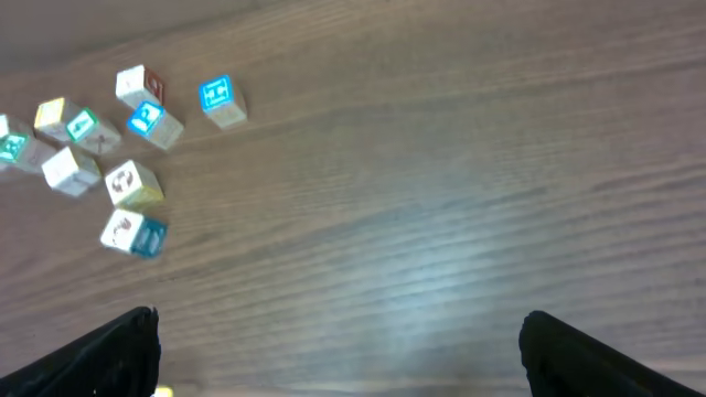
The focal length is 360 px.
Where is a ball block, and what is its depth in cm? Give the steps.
Pixel: (224, 108)
Edge pixels: (213, 79), (232, 126)
Size in the image = √((232 − 213)² + (126 − 79)²) = 51 px
Actual size ≈ 4.5 cm
Depth = focal length × actual size / size in the image = 360 × 4.5 / 51 = 31.8 cm
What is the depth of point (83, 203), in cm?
34.6
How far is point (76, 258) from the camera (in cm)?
32.4
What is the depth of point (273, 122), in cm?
33.3
